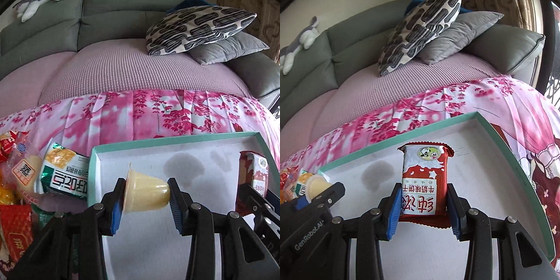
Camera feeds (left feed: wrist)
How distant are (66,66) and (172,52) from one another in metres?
0.369

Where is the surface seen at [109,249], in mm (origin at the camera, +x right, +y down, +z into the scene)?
(-35, 118, 105)

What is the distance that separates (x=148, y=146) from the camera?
16.2 centimetres

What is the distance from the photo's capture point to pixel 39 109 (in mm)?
232

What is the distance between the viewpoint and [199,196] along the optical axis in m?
0.143

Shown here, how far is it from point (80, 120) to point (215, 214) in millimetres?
227

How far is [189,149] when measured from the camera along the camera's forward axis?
18.0 centimetres

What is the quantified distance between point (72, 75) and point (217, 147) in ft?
1.293

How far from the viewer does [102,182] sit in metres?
0.152

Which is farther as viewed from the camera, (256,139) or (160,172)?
(256,139)

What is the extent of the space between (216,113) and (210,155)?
0.376ft

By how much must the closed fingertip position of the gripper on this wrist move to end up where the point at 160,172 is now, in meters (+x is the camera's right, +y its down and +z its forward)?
(0.021, -0.002, 0.034)

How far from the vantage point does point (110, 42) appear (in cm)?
52.7

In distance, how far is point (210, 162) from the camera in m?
0.172

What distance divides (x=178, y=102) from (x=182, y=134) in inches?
3.30

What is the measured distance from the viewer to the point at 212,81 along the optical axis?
320 mm

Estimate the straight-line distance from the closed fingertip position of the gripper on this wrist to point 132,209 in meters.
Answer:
0.038

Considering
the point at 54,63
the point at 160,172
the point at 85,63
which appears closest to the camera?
the point at 160,172

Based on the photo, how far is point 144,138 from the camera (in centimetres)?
19.3

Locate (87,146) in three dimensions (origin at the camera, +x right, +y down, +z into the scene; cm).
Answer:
(-7.6, 0.9, 18.2)

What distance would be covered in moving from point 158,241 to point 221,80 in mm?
449

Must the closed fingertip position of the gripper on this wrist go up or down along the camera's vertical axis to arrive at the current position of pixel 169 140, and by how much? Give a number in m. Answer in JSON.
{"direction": "up", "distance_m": 0.042}

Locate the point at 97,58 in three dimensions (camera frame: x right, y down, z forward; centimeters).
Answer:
(-14.4, -27.9, 36.9)

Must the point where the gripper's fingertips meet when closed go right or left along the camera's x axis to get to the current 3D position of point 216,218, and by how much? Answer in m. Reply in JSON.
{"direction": "right", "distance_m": 0.043}

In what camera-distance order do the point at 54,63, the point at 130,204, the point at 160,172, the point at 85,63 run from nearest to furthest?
the point at 130,204, the point at 160,172, the point at 85,63, the point at 54,63

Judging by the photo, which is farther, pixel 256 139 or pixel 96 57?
pixel 96 57

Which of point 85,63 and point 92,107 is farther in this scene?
point 85,63
